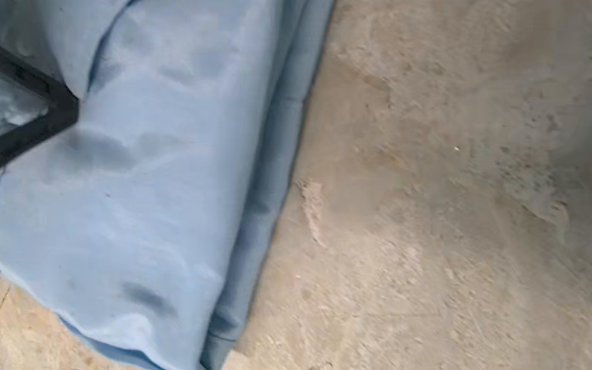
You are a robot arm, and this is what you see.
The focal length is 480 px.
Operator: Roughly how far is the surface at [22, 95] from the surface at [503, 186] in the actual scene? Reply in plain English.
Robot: As the crow flies, the surface at [22, 95] to the surface at [503, 186] is 7.7 inches.
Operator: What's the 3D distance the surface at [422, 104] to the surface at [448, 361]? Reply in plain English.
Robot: Taking depth into account, the surface at [422, 104] and the surface at [448, 361] are 3.4 inches apart.
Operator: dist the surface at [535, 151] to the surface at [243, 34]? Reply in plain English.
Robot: The 3D distance between the surface at [535, 151] and the surface at [243, 34] comes to 4.2 inches.
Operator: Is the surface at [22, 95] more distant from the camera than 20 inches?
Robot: no
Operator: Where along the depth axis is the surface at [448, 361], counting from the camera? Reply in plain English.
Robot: The camera sees the surface at [448, 361] at a depth of 7.1 inches.
